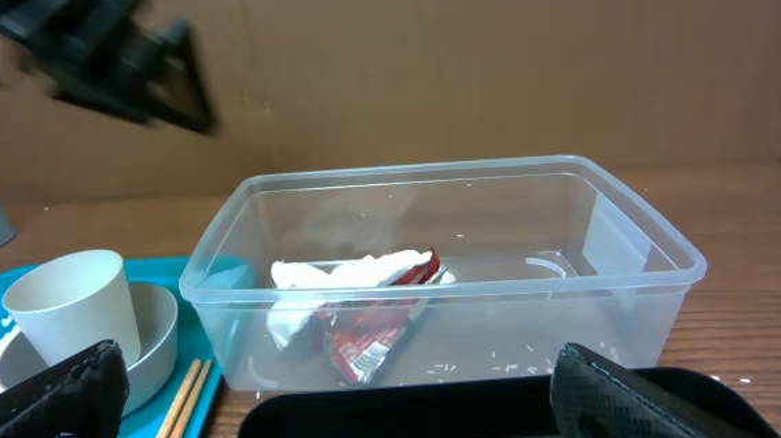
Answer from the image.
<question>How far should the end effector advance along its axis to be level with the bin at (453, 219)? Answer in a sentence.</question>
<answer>The gripper's remaining advance to be level with the bin at (453, 219) is 12.3 in.</answer>
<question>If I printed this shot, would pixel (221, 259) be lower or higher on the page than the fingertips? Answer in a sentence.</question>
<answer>Pixel (221, 259) is higher in the shot.</answer>
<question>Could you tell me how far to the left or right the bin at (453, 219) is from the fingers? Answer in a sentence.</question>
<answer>The off-center distance of the bin at (453, 219) from the gripper centerline is 4.3 in to the right.</answer>
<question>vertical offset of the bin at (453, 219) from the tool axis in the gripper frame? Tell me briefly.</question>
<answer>Move 4.7 in down.</answer>
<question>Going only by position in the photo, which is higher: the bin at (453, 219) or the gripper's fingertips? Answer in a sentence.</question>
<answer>The bin at (453, 219) is higher in the photo.</answer>
